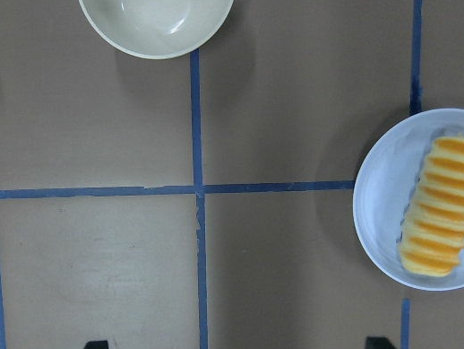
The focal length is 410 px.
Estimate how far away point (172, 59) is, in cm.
46.0
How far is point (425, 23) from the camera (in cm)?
45.6
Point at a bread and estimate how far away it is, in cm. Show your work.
Location: (435, 227)
Opposite edges: (422, 274), (463, 136)
Size in the image = sqrt((463 - 422)^2 + (274 - 136)^2) = 144 px
Physical size ≈ 15.3 cm
Depth = focal length * physical size / size in the image = 410 * 15.3 / 144 = 43.6 cm
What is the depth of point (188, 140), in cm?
47.0
